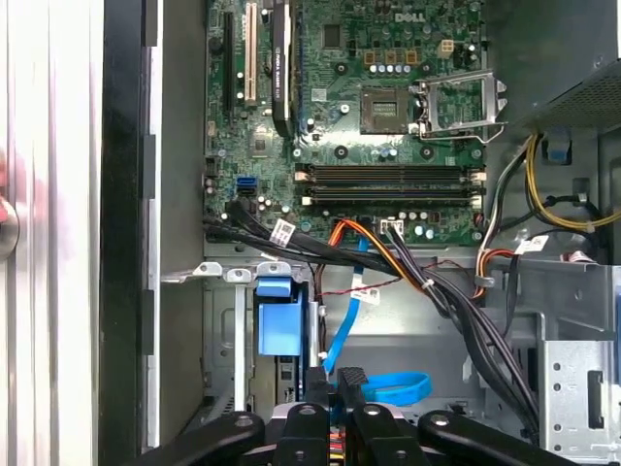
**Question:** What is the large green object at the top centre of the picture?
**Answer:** It is a computer motherboard.

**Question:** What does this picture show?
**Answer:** It shows the inside of an open desktop computer case, with a green Dell motherboard, bundled cables and blue parts, and a black gripper reaching in from the bottom edge.

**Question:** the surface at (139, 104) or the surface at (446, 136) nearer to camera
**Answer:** The surface at (139, 104)

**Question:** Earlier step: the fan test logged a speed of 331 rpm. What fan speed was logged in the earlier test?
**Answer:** The fan speed logged was 331 rpm.

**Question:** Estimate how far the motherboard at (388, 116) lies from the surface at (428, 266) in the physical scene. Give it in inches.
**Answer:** Approximately 5.4 inches

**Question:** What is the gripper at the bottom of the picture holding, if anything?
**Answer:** Nothing that can be seen

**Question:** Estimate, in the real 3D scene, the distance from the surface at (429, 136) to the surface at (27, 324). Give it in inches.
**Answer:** Approximately 16.3 inches

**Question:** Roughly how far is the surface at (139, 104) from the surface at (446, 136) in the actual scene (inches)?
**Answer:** Approximately 10.1 inches

